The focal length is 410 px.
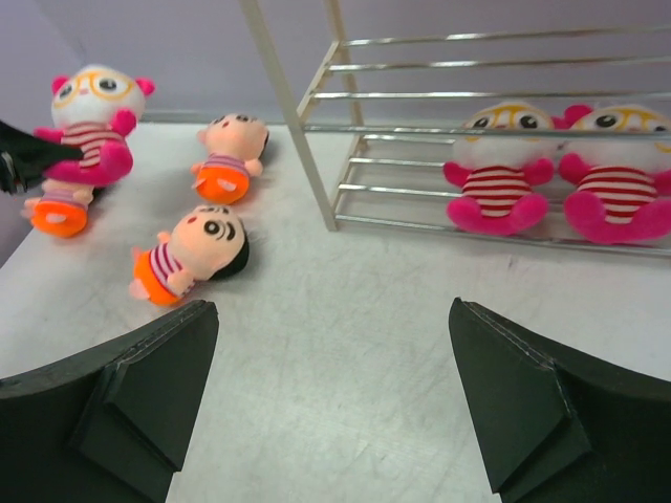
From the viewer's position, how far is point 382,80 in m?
0.686

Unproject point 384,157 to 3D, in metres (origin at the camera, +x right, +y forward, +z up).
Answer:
(0.083, 0.677, 0.152)

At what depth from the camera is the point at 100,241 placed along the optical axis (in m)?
0.729

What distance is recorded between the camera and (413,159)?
659 millimetres

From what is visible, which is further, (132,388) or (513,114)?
(513,114)

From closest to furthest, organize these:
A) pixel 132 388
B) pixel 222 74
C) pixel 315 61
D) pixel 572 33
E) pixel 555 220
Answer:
pixel 132 388, pixel 572 33, pixel 555 220, pixel 315 61, pixel 222 74

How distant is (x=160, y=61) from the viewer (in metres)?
0.809

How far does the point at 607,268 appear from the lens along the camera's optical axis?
0.489 metres

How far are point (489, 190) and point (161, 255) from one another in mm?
439

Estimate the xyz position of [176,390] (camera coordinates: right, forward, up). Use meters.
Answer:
(-0.042, 0.111, -0.038)

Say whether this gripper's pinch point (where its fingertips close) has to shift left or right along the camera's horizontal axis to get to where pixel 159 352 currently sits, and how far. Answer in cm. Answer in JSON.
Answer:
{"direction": "left", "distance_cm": 4.0}

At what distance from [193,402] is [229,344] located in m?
0.445

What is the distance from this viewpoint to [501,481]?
101 millimetres

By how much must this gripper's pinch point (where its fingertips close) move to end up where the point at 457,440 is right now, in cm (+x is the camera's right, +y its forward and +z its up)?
(13.2, 27.5, -17.9)

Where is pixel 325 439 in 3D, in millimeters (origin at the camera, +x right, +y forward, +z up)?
(-9, 455, -210)

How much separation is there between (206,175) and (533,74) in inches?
20.15

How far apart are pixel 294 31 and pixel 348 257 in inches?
14.91

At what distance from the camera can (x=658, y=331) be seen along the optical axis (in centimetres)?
43.8

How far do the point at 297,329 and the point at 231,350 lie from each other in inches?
3.66

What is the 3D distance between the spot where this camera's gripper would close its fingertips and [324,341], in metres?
0.386

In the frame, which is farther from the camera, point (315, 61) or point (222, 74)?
point (222, 74)

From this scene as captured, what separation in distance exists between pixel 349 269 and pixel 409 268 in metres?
0.082

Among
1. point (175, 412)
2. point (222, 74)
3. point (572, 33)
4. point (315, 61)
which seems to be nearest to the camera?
point (175, 412)

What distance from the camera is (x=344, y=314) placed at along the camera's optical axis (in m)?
0.538

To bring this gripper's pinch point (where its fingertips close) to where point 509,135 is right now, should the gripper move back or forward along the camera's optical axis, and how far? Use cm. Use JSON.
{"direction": "forward", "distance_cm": 24.7}

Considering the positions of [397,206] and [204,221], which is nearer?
[204,221]

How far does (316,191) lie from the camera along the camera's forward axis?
0.551m
